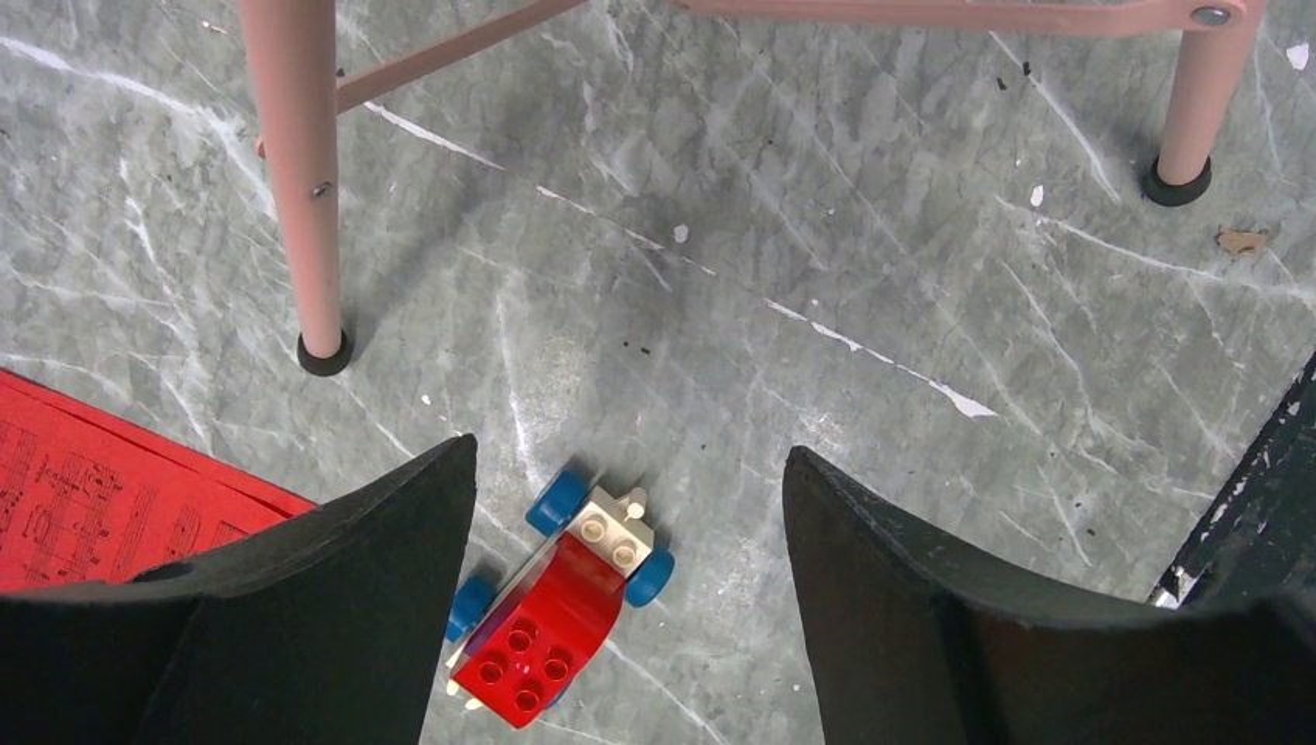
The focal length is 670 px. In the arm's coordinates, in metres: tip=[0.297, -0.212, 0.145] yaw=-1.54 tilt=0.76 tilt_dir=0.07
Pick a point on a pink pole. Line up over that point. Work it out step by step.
Pink pole: pixel (1212, 53)
Spot straight below the gripper: (655, 378)
Gap right in the picture ~ 0.192 m
Gap up in the picture ~ 0.119 m
Picture right, in the arm's axes = (cos(yaw), sin(yaw)) = (cos(-1.54), sin(-1.54)) = (0.031, -1.000)
Picture up, in the arm's axes = (-sin(yaw), cos(yaw)) = (1.000, 0.031)
Move = gap right * picture right + gap up * picture up = 0.192 * (0.031, -1.000) + 0.119 * (1.000, 0.031) = (0.125, -0.188) m
Goal = tip + move = (0.297, -0.212) + (0.125, -0.188) = (0.422, -0.400) m
Length of the move = sqrt(0.125**2 + (-0.188)**2) = 0.226 m
Lined up before the move (within 0.02 m)? 0.226 >= 0.02, so no
